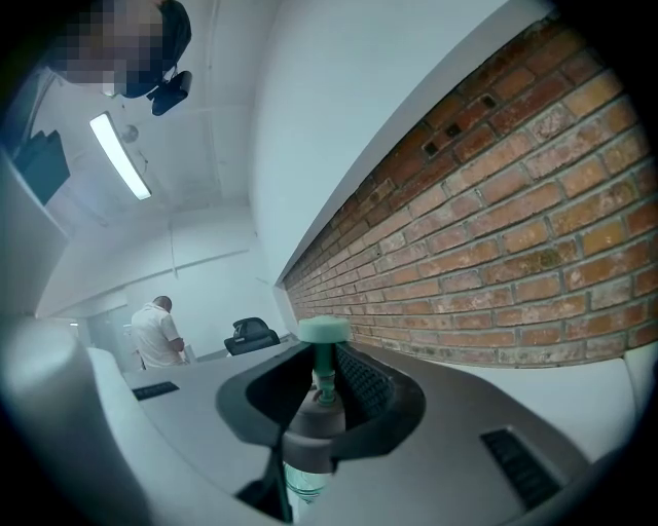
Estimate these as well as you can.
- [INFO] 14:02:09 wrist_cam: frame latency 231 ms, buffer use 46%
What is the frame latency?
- 231 ms
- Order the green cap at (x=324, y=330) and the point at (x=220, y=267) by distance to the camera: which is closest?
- That's the green cap at (x=324, y=330).
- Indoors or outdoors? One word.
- Indoors
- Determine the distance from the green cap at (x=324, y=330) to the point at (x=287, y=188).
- Approximately 3.0 feet.
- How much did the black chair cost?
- Can't tell from the photo.
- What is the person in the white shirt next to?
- The person in the white shirt is next to a black office chair.
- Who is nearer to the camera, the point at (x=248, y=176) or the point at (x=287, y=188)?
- It looks like the point at (x=287, y=188) is nearer.
